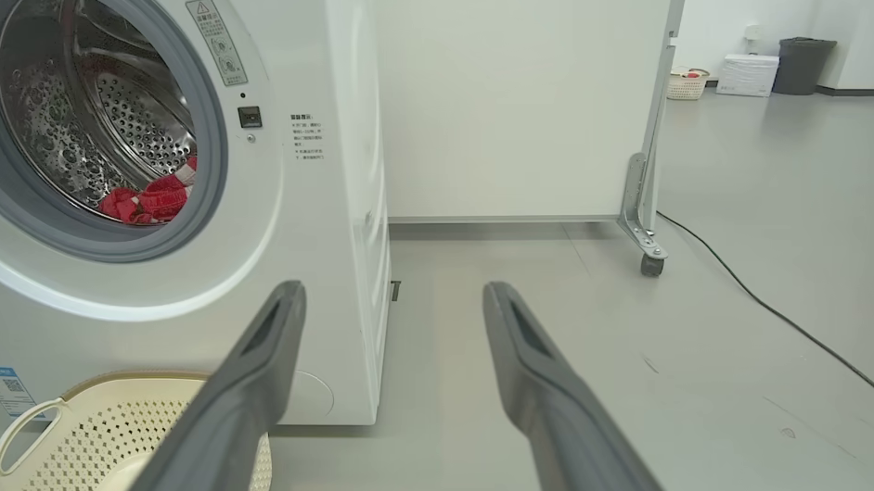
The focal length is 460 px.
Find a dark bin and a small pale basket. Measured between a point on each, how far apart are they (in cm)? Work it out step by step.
Dark bin: pixel (803, 65), depth ~ 244.6 cm
Small pale basket: pixel (685, 85), depth ~ 261.8 cm
Difference across the image ~ 59.4 cm
Depth difference = 261.8 - 244.6 = 17.2 cm
Distance = sqrt(difference across the image**2 + depth difference**2) = sqrt(59.4**2 + 17.2**2) = 61.8 cm
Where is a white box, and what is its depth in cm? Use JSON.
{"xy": [748, 75], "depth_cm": 264.1}
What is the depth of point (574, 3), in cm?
88.4
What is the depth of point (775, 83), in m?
2.603
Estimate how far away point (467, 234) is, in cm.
127.1
